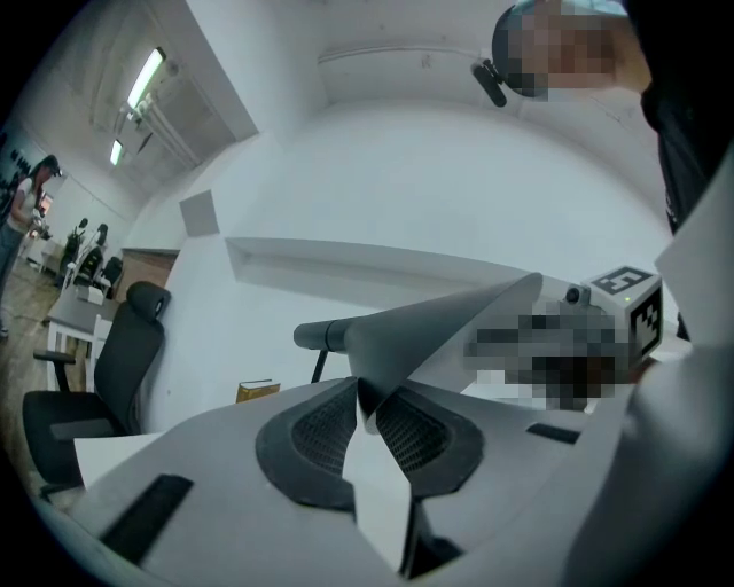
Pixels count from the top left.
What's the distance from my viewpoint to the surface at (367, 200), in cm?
approximately 57.2 centimeters
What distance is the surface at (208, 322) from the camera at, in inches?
approximately 24.1 inches
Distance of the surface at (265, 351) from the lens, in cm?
approximately 60.7 centimeters
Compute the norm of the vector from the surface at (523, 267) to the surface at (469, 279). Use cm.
approximately 18.1 centimeters
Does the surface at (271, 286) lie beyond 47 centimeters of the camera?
yes
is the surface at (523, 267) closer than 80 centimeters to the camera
yes
